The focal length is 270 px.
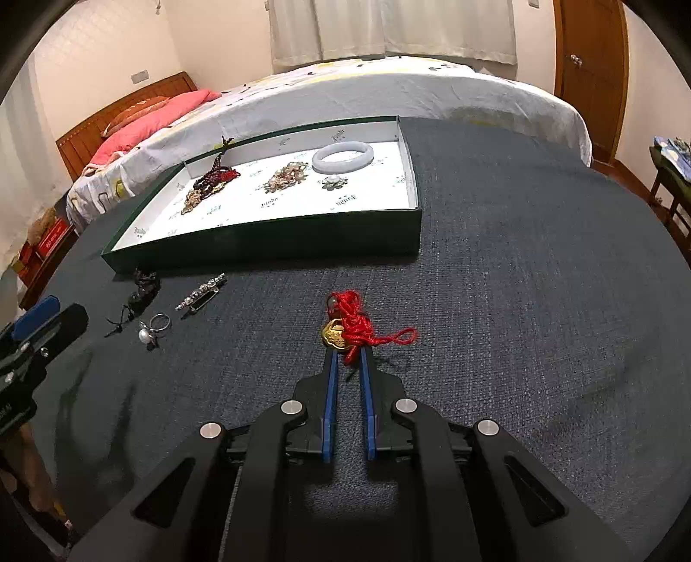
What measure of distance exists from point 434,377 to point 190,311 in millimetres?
166

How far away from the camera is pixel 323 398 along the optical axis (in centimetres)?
8.2

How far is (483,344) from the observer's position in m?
0.12

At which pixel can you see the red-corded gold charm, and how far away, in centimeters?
(346, 331), 12.6 centimeters

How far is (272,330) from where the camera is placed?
0.15 meters

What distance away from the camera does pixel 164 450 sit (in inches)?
4.10

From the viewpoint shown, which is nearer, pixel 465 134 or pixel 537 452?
pixel 537 452

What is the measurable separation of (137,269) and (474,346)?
28.1 cm

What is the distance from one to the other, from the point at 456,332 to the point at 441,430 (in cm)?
7.4

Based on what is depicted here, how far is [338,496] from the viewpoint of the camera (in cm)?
8.8

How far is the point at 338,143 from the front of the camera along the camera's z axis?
11.13 inches

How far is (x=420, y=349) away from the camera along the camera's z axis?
127mm

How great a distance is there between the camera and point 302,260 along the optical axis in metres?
0.18

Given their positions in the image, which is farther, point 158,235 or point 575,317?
point 158,235

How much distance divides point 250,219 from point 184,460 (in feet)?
0.69

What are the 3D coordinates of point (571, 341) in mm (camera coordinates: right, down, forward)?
(126, 29, 109)

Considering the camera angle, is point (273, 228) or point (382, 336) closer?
point (382, 336)

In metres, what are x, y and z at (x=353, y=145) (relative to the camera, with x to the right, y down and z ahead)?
(0.006, -0.170, 0.278)
